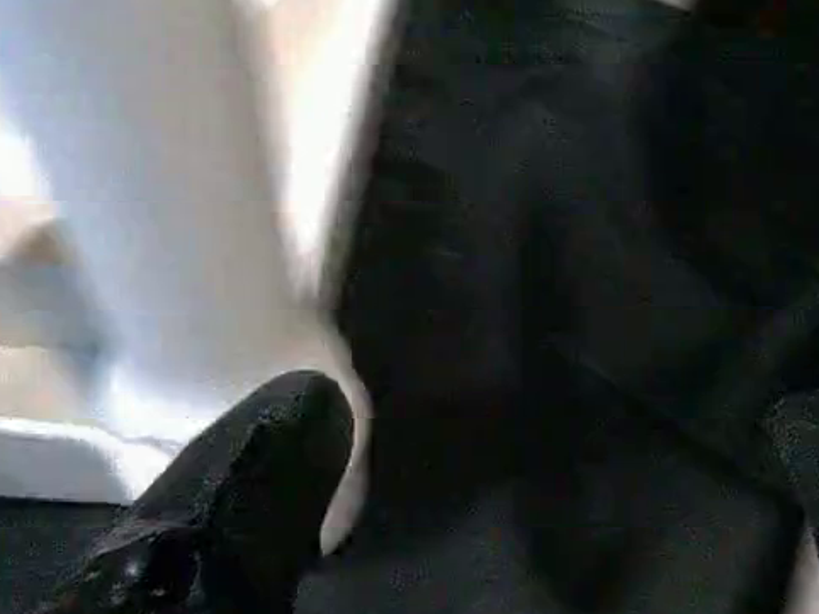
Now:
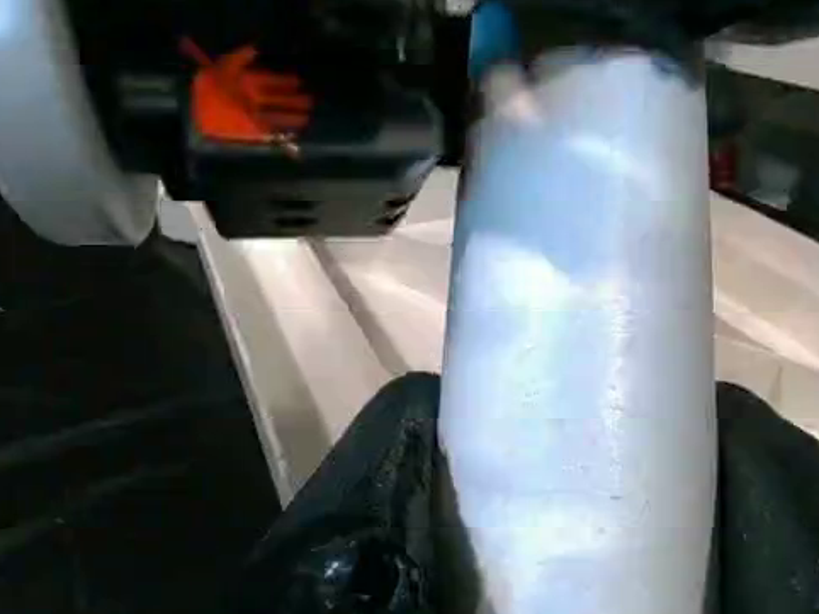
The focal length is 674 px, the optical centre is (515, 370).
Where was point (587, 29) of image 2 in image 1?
out of view
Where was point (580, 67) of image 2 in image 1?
out of view
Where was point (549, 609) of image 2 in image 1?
out of view
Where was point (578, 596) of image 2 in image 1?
out of view
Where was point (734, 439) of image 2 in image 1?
on the gripper
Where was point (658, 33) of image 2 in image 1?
out of view
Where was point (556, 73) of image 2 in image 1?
out of view
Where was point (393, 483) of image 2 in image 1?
on the gripper
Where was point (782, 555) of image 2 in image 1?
on the gripper
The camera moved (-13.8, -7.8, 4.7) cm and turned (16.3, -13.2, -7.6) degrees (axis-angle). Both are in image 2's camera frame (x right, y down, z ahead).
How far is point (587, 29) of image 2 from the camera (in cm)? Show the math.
Match in image 1: out of view, so can't triangulate
Depth by eye ≈ 9.3 cm
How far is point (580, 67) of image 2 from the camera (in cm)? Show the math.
Match in image 1: out of view, so can't triangulate
Depth by eye ≈ 9.2 cm
